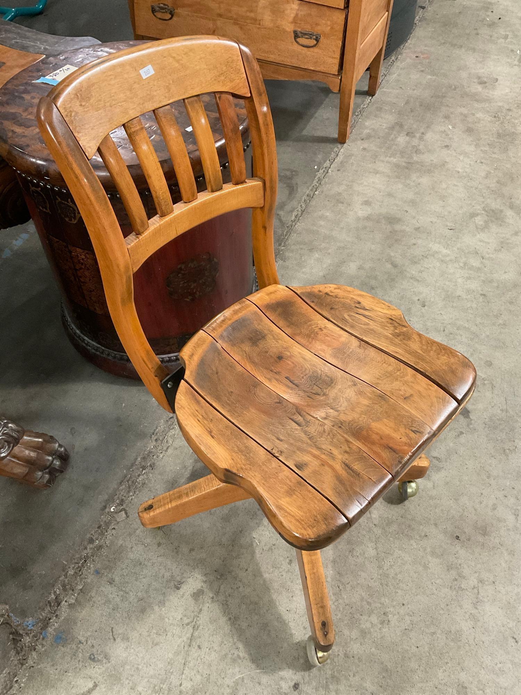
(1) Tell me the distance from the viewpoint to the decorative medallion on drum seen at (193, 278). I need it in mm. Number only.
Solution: 1806
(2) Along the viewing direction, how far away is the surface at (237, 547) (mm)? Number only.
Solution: 1721
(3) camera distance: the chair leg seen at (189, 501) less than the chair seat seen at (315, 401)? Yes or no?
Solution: no
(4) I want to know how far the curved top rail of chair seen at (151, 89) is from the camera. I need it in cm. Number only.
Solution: 129.2
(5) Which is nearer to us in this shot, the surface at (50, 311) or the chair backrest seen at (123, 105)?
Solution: chair backrest seen at (123, 105)
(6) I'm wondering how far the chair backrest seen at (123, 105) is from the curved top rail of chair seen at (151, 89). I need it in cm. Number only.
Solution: 5.8
